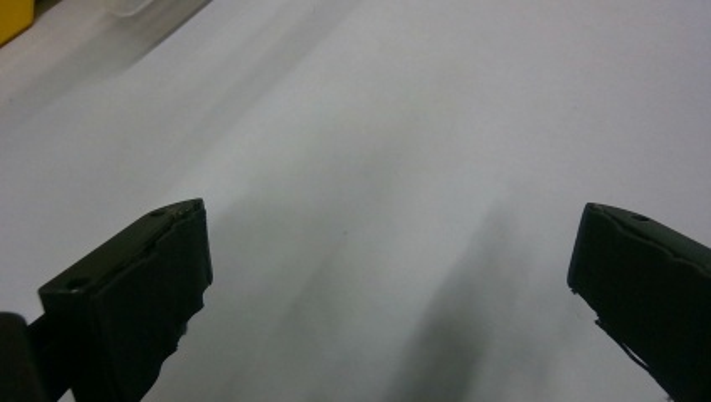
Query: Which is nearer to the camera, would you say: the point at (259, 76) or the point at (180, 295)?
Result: the point at (180, 295)
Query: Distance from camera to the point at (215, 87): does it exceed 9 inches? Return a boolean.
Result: false
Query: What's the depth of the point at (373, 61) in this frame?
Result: 6.7 inches
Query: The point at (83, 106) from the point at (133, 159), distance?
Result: 1.6 inches
